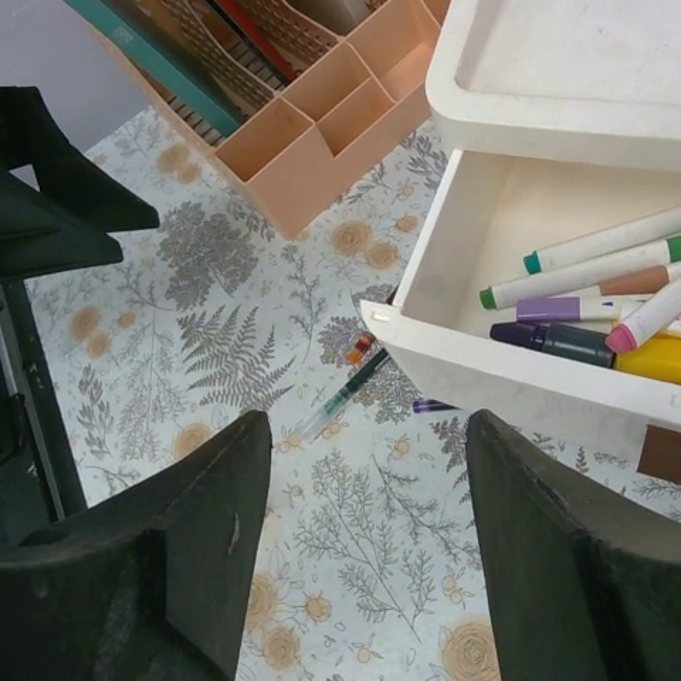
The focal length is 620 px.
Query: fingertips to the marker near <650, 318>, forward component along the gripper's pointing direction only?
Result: 9 cm
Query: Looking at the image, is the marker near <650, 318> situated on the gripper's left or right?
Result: right
